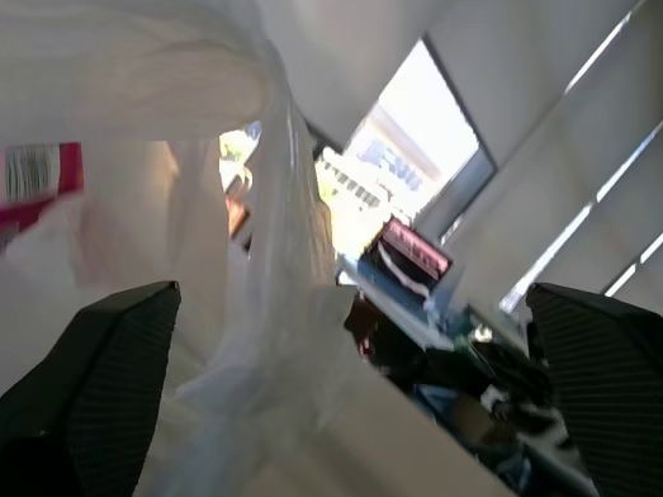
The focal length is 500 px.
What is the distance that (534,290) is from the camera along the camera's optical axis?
0.349 ft

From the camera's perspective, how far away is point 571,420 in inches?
3.50

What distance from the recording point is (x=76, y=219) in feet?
0.759

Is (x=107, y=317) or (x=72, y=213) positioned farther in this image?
(x=72, y=213)

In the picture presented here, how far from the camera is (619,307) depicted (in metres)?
0.081

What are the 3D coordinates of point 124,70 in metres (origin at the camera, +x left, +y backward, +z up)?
(0.064, -0.154, 0.056)

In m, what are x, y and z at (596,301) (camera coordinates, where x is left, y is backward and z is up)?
(-0.044, -0.085, -0.009)

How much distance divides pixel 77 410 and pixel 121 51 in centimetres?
12.7

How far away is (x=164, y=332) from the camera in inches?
3.63

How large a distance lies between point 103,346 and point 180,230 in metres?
0.212

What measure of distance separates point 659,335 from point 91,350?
0.258 feet

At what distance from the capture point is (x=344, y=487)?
415 millimetres

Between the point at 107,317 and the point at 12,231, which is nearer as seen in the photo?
the point at 107,317

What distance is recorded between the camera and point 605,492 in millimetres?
80

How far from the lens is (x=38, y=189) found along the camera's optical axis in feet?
0.665
